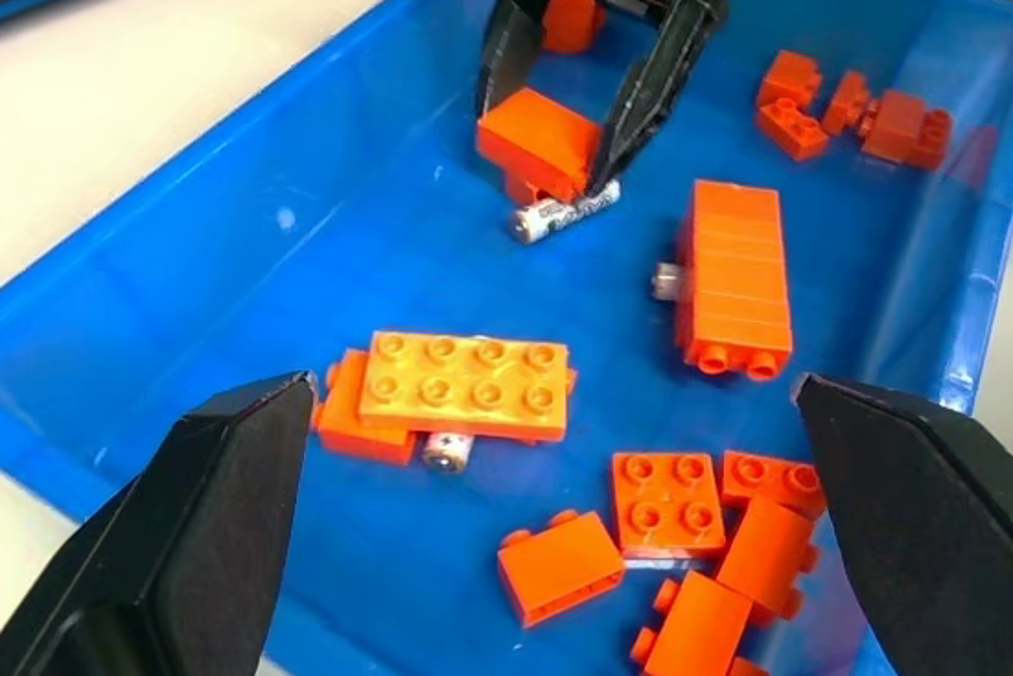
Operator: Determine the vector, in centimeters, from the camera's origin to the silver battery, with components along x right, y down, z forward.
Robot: (2.6, -5.7, 27.3)
